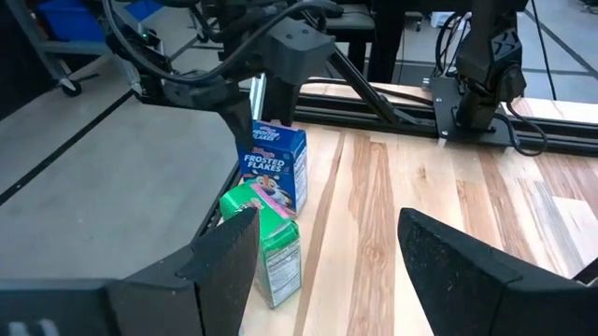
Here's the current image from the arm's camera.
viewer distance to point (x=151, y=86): 0.59 m.
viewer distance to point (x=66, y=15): 2.00 m.
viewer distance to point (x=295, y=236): 0.26 m.
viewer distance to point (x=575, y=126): 0.52 m.
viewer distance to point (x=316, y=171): 0.48 m.
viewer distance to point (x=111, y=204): 1.49 m.
